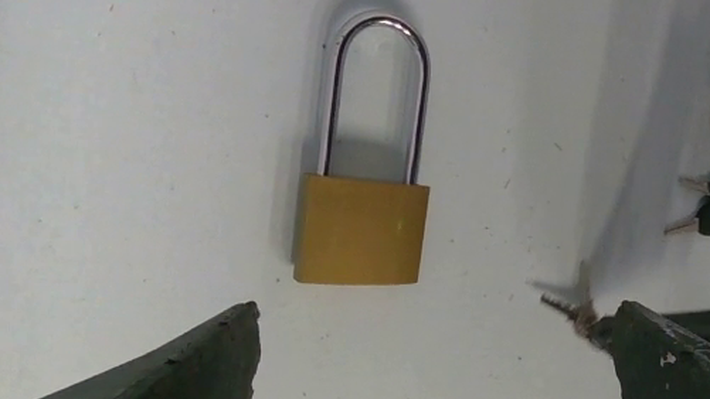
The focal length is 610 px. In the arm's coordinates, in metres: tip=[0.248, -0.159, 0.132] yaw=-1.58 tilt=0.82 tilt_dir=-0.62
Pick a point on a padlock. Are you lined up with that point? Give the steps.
Padlock: pixel (363, 215)
Spot straight below the gripper: (277, 229)
Gap right in the picture ≈ 0.033 m
Gap up in the picture ≈ 0.005 m
Picture right, in the arm's axes = (cos(yaw), sin(yaw)) = (cos(-1.58), sin(-1.58)) = (-0.009, -1.000)
Picture up, in the arm's axes = (-sin(yaw), cos(yaw)) = (1.000, -0.009)
Move = gap right · picture right + gap up · picture up = 0.033 · (-0.009, -1.000) + 0.005 · (1.000, -0.009) = (0.005, -0.033) m
Goal = tip + move = (0.248, -0.159) + (0.005, -0.033) = (0.253, -0.192) m
Length of the move = √(0.005² + (-0.033)²) = 0.033 m
Lined up (within 0.02 m)? 0.033 ≥ 0.02, so no
